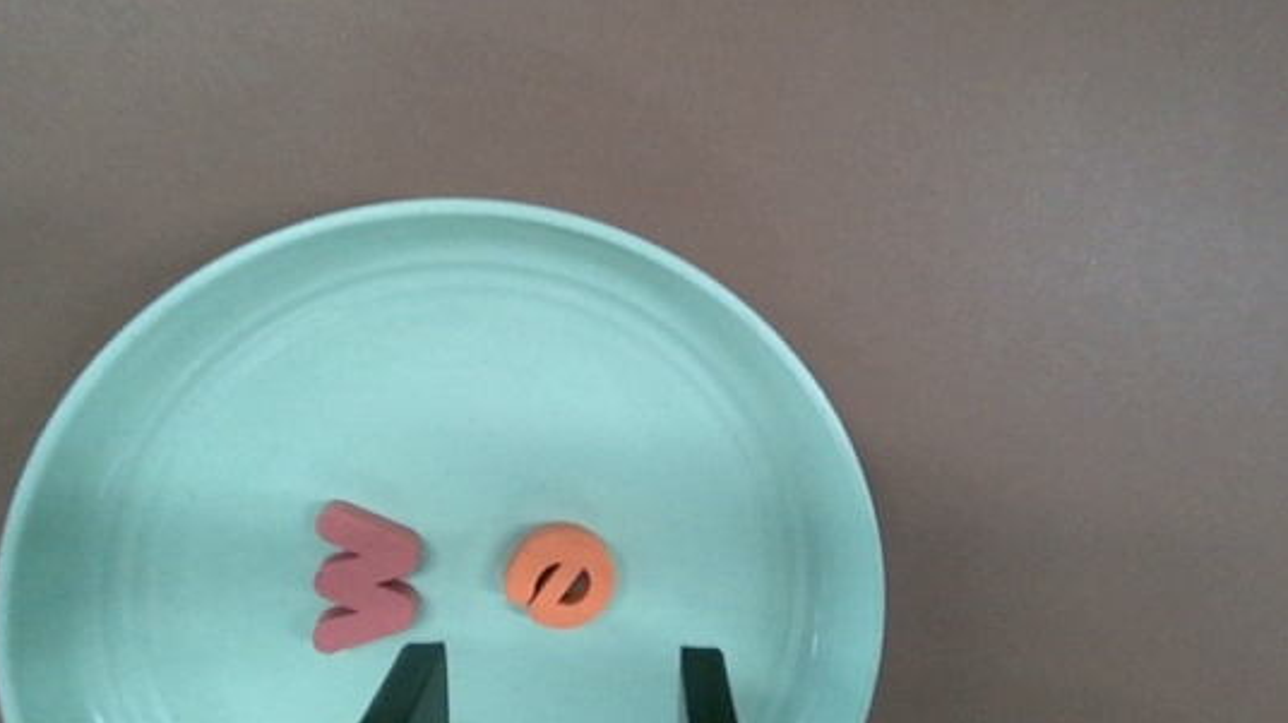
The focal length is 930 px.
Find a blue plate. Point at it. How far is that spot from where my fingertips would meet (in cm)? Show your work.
Where the fingertips would meet: pixel (567, 702), depth: about 16.4 cm
Blue plate: pixel (481, 371), depth: about 22.1 cm
Ahead = object depth - fingertip depth = 22.1 - 16.4 = 5.7 cm
Right of the fingertips: about -2.4 cm
Down from the fingertips: about -5.8 cm
Total distance = sqrt(ahead^2 + right^2 + down^2) = sqrt(5.7^2 + (-2.4)^2 + (-5.8)^2) = 8.5 cm
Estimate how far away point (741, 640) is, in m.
0.238
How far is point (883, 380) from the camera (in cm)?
24.1
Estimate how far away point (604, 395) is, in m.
0.225
